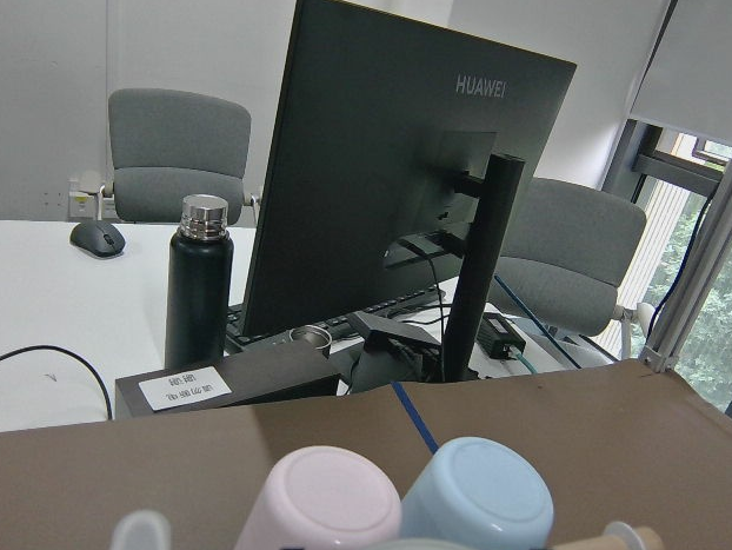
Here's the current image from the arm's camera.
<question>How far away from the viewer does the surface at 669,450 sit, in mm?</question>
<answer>~556 millimetres</answer>
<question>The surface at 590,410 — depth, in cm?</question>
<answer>~59.5 centimetres</answer>
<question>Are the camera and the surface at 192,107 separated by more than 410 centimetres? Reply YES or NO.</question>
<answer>NO</answer>
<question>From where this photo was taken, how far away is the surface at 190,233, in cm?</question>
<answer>~60.3 centimetres</answer>
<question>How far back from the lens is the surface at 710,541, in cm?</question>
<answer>~45.2 centimetres</answer>
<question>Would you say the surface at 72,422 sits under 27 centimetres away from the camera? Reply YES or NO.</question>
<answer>NO</answer>
